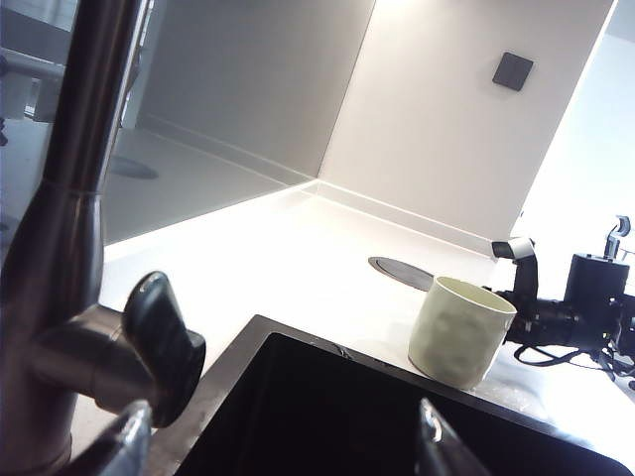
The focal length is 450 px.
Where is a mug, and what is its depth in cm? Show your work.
Location: (461, 332)
Endpoints: (416, 317), (498, 349)
Size in pixels = √((498 − 416)² + (349 − 317)²) = 88 px
Real size ≈ 9.0 cm
Depth = focal length × real size ÷ size in pixels = 450 × 9.0 ÷ 88 = 46.0 cm
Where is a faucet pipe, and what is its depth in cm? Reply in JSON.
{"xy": [69, 198], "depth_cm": 18.6}
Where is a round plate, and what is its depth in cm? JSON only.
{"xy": [402, 273], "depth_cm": 84.0}
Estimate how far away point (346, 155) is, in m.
1.32
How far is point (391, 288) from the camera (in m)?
0.73
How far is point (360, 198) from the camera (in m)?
1.33
